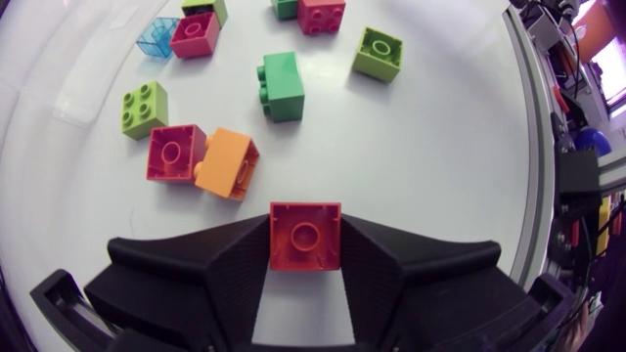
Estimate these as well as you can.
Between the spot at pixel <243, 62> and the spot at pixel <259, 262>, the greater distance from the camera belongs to the spot at pixel <243, 62>.
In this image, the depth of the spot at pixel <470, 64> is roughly 17.0 cm.
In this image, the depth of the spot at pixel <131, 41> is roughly 15.4 cm.
